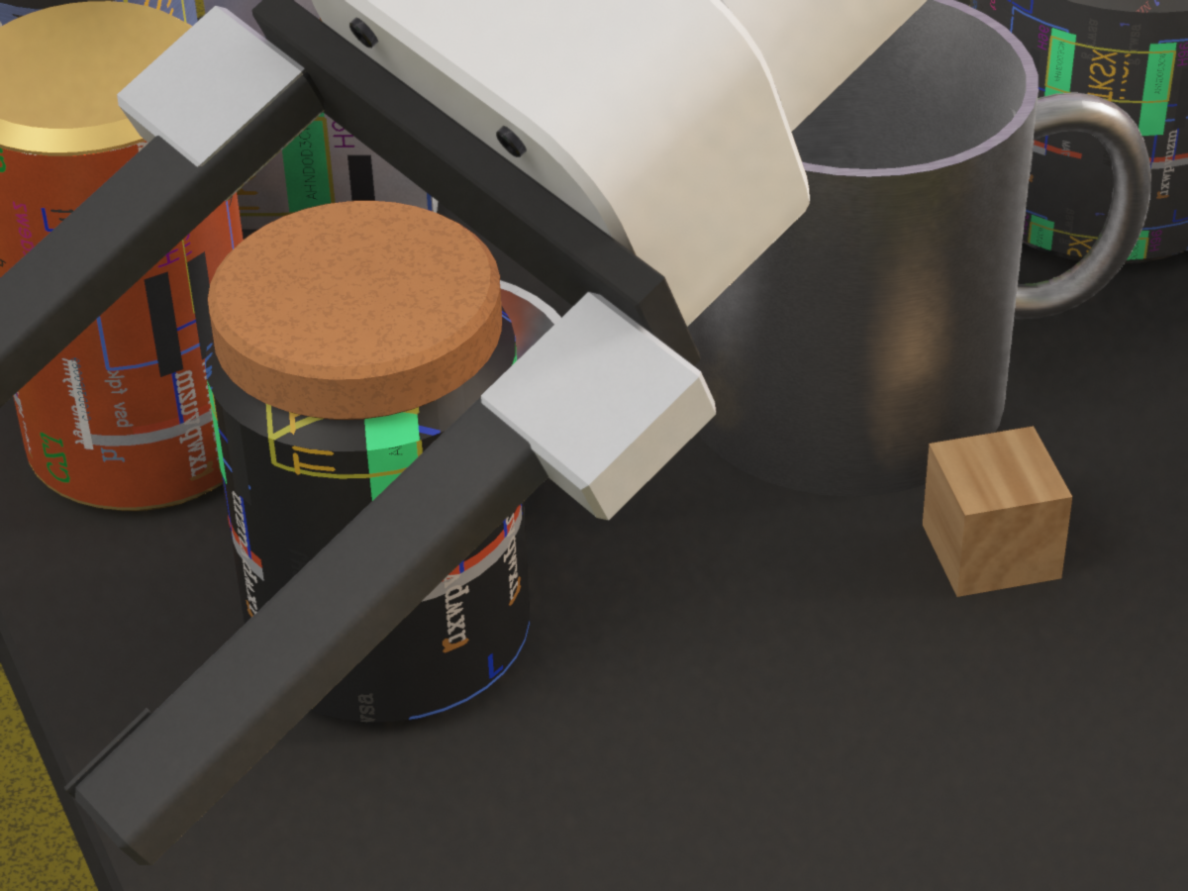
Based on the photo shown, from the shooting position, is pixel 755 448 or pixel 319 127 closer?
pixel 755 448

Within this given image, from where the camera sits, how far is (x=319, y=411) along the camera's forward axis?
56.1 centimetres

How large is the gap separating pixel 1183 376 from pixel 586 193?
40.3 cm

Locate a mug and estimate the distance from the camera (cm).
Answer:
(904,262), 63.8 cm

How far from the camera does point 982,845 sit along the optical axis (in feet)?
1.952

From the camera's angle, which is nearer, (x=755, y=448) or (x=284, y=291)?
(x=284, y=291)

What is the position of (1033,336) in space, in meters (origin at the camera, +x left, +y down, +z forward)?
(-0.126, -0.031, 0.738)

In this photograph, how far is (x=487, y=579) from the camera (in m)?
0.607

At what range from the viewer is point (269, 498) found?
0.581 m

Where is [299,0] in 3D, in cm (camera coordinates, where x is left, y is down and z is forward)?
(8.4, -12.6, 73.1)

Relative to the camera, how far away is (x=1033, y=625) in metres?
0.649

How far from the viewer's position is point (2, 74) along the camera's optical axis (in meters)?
0.628

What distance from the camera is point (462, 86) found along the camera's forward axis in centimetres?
36.4

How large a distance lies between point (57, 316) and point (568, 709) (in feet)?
0.861

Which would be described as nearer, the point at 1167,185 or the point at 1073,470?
the point at 1073,470

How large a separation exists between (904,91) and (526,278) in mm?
130

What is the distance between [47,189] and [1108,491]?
287 millimetres

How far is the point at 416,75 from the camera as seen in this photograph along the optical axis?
1.244ft
